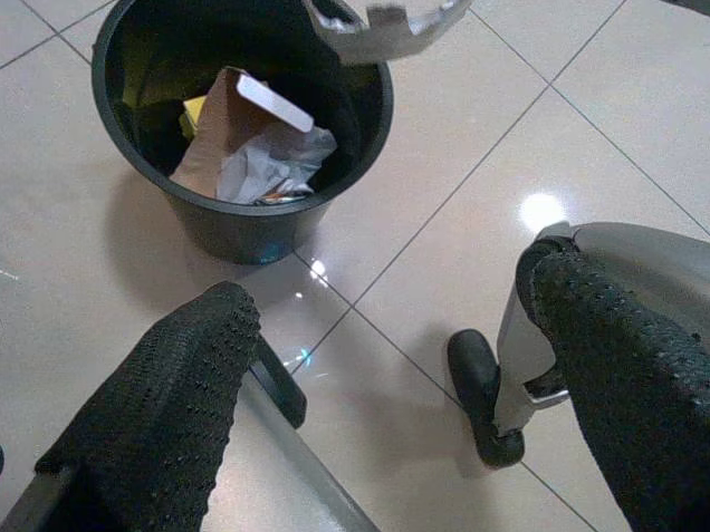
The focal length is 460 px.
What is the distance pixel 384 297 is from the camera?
0.649m

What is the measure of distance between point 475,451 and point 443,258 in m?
0.278

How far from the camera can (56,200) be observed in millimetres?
587

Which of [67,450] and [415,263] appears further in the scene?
[415,263]

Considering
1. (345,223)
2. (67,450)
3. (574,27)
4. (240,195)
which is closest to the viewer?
(67,450)

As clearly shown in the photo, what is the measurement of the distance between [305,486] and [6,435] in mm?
532

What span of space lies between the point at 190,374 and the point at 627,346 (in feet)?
0.224

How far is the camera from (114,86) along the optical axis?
1.278 ft

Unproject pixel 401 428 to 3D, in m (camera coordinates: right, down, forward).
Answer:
(0.063, 0.221, 0.612)

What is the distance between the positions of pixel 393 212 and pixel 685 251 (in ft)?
1.432

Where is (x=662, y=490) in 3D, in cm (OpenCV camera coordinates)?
(4.2, 3.1, 6.1)

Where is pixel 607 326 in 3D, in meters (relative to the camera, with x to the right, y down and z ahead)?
(0.042, 0.010, 0.075)

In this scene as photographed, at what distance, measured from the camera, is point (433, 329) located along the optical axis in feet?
2.149

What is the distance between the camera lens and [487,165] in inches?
29.05

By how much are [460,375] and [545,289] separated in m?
0.553

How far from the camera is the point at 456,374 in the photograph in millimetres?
628

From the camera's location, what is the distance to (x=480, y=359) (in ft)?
2.014

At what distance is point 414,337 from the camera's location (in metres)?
0.646

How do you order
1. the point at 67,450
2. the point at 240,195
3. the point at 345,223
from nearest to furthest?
the point at 67,450
the point at 240,195
the point at 345,223

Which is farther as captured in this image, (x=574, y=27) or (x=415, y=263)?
(x=574, y=27)

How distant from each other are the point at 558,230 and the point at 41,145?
0.640m

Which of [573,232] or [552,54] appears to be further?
[552,54]

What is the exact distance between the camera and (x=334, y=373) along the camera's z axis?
610 mm
